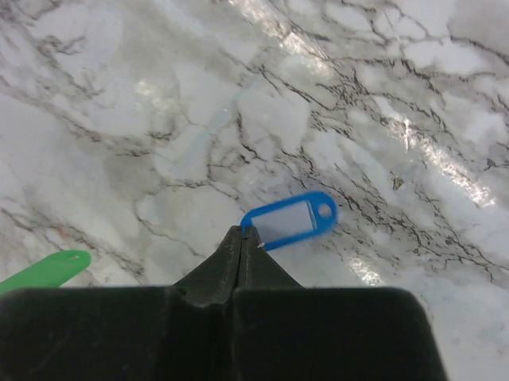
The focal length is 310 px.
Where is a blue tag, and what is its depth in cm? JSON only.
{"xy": [290, 221], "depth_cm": 17.9}
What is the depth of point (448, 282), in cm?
17.0
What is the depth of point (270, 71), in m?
0.165
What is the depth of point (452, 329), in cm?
17.6
